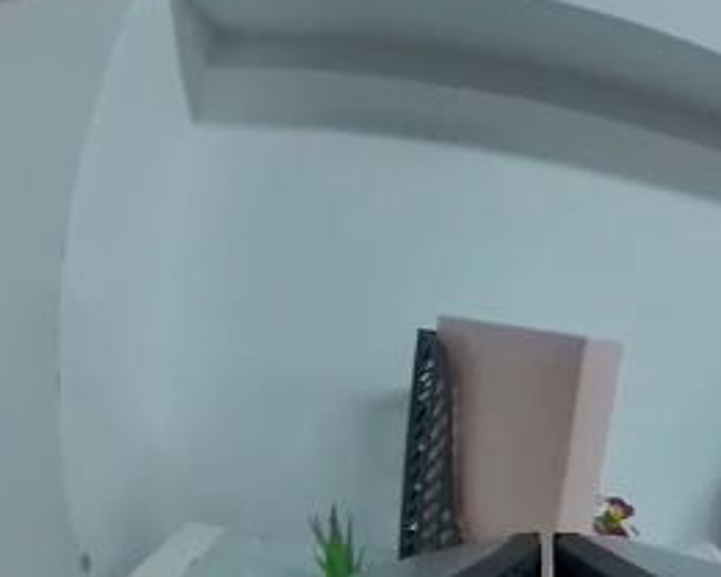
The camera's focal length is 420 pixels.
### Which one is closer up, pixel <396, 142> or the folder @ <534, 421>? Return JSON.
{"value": "folder @ <534, 421>"}

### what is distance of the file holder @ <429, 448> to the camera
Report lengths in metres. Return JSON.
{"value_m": 0.420}

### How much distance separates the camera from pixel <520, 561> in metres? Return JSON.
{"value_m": 0.080}

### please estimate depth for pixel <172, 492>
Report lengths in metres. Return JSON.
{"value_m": 0.641}

